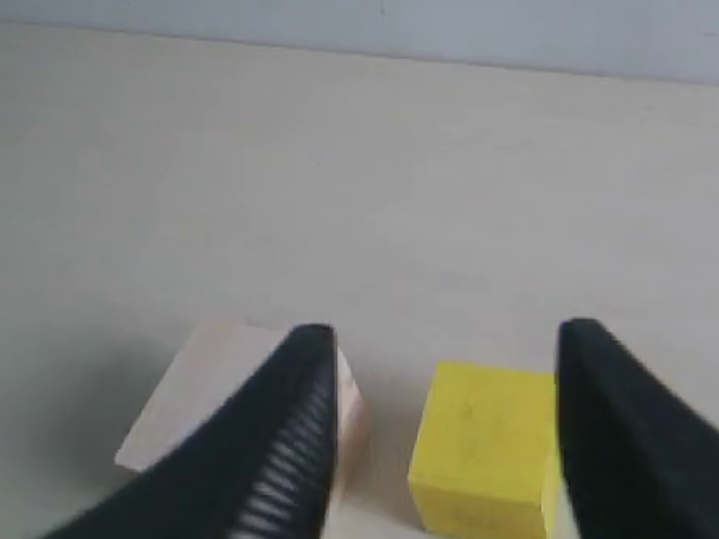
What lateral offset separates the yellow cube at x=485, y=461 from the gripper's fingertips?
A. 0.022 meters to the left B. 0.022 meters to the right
B

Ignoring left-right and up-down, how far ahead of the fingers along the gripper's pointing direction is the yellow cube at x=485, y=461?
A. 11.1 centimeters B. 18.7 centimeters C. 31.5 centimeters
B

